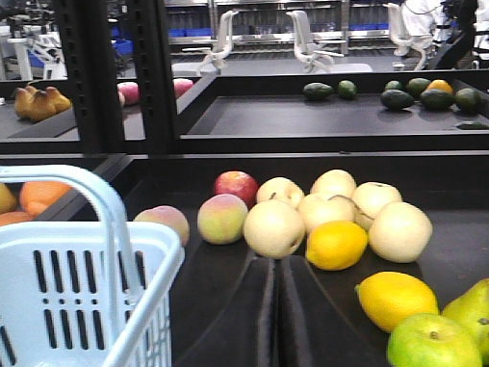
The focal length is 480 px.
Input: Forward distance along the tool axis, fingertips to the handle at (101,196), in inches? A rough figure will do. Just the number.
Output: 7
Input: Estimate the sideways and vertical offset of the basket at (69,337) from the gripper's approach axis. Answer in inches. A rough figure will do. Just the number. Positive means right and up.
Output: -8, -10
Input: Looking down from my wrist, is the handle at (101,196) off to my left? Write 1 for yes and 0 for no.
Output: 1
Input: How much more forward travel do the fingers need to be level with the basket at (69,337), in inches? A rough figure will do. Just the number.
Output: 11
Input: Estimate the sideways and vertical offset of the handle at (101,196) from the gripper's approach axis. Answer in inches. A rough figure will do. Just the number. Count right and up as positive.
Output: -4, -2
